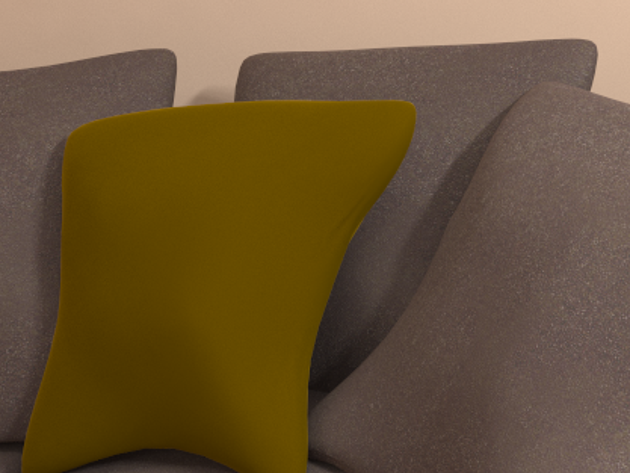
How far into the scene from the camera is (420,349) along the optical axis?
1.68 metres

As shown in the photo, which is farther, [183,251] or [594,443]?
[183,251]

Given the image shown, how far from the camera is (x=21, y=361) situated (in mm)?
2163

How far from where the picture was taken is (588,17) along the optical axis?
257 centimetres

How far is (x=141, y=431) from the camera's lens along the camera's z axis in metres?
1.95

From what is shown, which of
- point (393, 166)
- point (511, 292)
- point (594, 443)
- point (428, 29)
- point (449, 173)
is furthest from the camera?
point (428, 29)

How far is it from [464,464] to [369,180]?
472 mm

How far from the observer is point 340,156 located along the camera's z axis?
182 cm

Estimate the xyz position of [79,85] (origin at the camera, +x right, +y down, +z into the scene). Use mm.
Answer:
(-388, -251, 2304)

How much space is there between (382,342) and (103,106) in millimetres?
712

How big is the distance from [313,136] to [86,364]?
1.54 ft

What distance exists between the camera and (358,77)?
84.6 inches

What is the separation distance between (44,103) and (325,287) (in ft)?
2.29

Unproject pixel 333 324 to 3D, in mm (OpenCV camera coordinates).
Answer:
(28, 133, 2044)

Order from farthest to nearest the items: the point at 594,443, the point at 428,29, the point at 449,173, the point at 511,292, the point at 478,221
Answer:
the point at 428,29
the point at 449,173
the point at 478,221
the point at 511,292
the point at 594,443

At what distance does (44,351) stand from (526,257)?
0.92 m

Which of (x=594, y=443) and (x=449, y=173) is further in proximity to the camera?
(x=449, y=173)

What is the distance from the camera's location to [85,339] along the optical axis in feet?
6.45

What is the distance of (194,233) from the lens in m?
1.84

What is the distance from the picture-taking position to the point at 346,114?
6.07 feet

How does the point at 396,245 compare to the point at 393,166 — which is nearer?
the point at 393,166

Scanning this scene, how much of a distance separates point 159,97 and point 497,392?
1.04 meters

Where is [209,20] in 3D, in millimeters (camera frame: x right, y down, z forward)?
(-206, -428, 2711)
